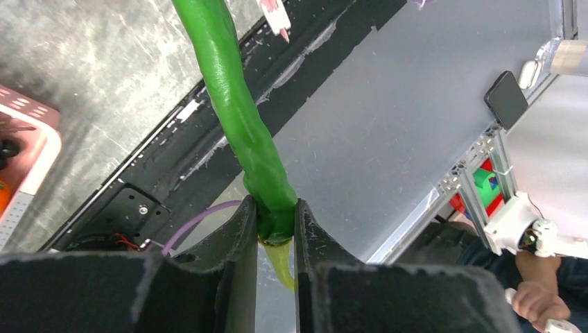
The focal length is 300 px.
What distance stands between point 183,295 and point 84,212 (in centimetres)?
41.2

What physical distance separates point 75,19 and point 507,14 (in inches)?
27.32

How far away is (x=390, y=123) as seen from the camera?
0.53 m

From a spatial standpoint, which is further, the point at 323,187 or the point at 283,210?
the point at 323,187

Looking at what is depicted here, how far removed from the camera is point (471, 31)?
1.762 ft

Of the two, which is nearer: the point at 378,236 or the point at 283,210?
the point at 283,210

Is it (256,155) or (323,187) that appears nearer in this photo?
(256,155)

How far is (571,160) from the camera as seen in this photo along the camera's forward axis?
131.2 centimetres

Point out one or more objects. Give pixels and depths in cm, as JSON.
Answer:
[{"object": "long green pod", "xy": [235, 104], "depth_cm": 11.5}]

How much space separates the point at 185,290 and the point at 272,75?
1.294ft

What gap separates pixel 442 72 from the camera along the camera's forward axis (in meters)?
0.54

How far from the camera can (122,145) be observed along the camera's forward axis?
0.35 meters

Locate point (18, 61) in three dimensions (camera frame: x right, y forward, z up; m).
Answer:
(-0.265, 0.286, 0.103)

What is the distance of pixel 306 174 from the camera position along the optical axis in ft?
1.61

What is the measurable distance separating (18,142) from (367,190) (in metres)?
0.51

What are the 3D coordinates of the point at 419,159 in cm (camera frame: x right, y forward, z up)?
(25.6, 60.7, 1.9)

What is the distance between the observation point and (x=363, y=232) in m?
0.61

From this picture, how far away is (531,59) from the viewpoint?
0.65m
